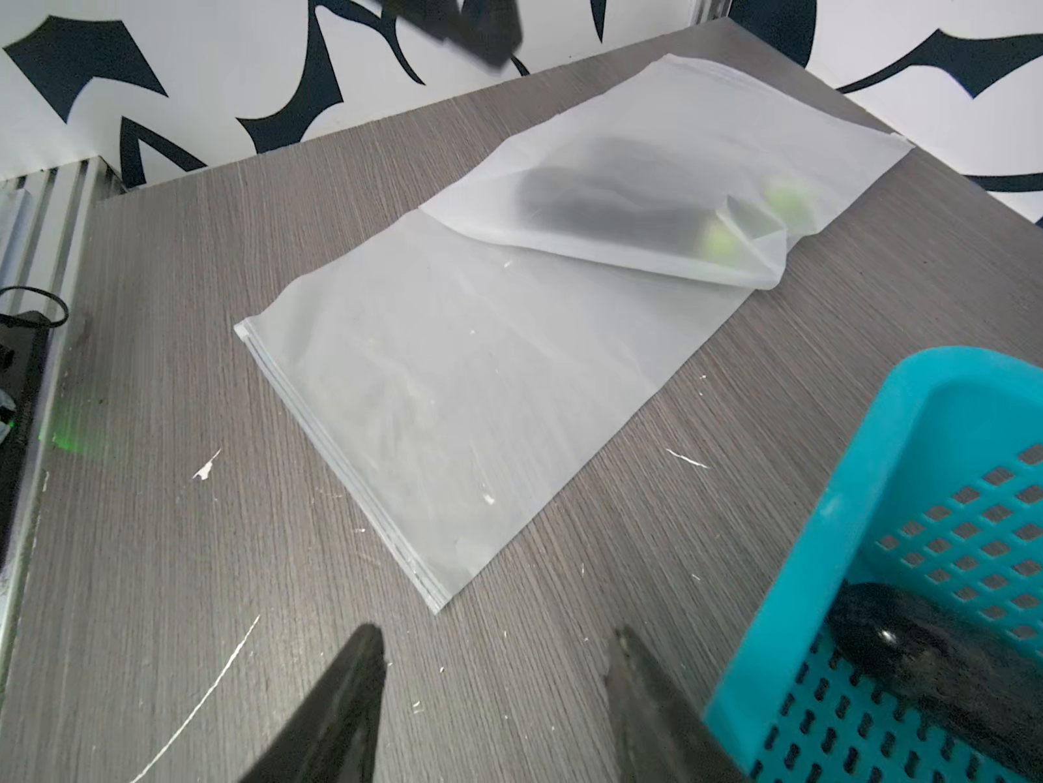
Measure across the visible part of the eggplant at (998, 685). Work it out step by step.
Physical size ≈ 3.7 cm
Edge pixels: (965, 742), (1018, 652)
Size in pixels = √((1018 − 965)² + (742 − 652)²) = 104 px
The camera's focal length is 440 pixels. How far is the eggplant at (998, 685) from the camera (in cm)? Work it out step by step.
Depth = focal length × physical size ÷ size in pixels = 440 × 3.7 ÷ 104 = 15.7 cm
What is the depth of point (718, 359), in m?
0.281
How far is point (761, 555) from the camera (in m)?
0.223
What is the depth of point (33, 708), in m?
0.213
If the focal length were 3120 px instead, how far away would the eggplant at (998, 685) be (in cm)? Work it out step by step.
Depth = focal length × physical size ÷ size in pixels = 3120 × 3.7 ÷ 104 = 111.0 cm
